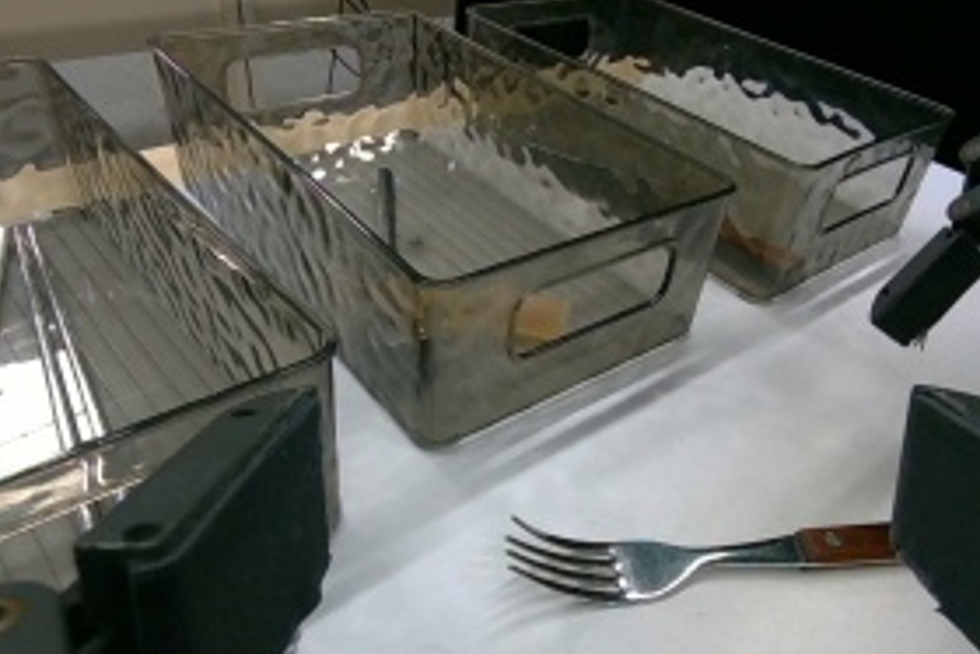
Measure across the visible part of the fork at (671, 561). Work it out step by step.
Physical span ≈ 12.8 cm
Opposite edges: (512, 560), (880, 564)
Span in the image = √((880 - 512)² + (564 - 560)²) = 368 px
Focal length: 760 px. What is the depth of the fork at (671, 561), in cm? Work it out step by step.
Distance from the camera = focal length · physical span / span in the image = 760 · 12.8 / 368 = 26.4 cm
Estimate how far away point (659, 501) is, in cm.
27.9
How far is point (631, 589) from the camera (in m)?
0.247
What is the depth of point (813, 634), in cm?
24.2
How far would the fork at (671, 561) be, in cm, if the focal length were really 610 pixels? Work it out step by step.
Distance from the camera = focal length · physical span / span in the image = 610 · 12.8 / 368 = 21.2 cm
